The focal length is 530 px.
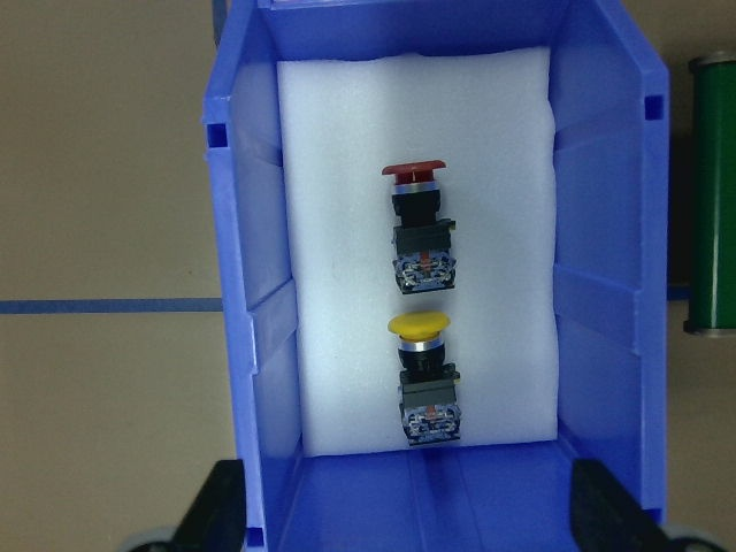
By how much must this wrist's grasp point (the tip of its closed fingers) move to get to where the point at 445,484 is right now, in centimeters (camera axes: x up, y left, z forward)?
(-7.1, -3.4, 17.3)

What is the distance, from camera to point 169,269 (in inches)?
14.97

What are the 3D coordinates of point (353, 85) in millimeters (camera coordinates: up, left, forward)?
(121, 11, 336)

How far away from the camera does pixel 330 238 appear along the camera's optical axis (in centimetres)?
34.8

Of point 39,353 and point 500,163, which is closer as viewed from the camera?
point 500,163

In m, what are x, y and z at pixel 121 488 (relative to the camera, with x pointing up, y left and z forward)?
(-0.159, 0.188, 0.402)

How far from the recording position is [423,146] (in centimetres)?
34.0

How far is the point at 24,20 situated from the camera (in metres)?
0.358

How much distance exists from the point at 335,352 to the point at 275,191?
113 millimetres

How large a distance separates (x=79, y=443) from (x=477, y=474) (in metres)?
0.291

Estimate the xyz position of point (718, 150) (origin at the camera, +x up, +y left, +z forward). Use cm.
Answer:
(7.2, -19.5, 29.9)

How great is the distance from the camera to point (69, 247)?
14.91 inches

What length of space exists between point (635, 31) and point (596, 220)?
9.3cm

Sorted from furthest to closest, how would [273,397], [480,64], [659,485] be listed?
[480,64], [273,397], [659,485]

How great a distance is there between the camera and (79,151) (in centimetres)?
37.0

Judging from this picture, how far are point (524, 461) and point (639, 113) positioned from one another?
22.5 cm

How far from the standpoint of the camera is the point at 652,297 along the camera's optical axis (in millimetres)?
241

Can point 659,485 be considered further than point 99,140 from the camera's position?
No

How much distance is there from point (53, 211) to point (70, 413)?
5.87 inches

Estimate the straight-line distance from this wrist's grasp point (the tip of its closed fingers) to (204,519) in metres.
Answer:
0.067

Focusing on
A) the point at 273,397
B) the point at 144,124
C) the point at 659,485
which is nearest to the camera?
the point at 659,485

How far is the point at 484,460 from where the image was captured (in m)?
0.352

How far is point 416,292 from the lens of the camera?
0.325m

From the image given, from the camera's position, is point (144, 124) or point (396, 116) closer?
point (396, 116)

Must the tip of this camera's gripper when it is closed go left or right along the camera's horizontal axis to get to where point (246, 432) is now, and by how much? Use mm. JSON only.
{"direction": "left", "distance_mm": 72}

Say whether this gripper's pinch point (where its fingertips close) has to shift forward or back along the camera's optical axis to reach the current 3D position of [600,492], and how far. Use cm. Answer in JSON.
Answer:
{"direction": "back", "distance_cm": 3.4}

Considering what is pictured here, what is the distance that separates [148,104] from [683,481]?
1.549ft
